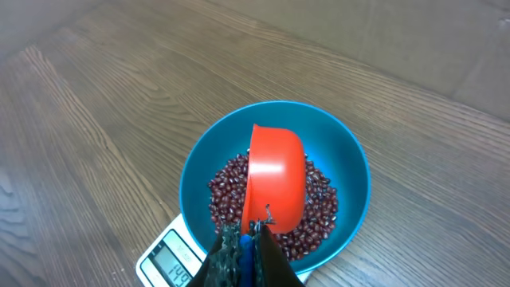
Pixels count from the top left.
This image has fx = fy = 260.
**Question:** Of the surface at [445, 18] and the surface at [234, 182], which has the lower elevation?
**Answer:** the surface at [234, 182]

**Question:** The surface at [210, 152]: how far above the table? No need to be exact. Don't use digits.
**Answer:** eighty-five millimetres

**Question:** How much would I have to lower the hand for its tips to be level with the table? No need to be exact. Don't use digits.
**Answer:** two hundred eleven millimetres

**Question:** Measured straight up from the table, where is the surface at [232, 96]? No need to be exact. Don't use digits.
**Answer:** zero millimetres

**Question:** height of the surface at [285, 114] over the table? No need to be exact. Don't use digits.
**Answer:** ninety-two millimetres

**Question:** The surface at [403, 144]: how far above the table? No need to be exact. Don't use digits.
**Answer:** zero millimetres

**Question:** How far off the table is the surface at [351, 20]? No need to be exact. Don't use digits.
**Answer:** sixty-two millimetres

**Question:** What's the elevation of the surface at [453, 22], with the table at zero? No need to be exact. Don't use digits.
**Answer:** ninety-eight millimetres

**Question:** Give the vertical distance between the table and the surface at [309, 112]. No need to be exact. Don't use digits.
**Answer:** one hundred millimetres

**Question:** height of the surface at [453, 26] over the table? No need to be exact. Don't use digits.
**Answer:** ninety-three millimetres

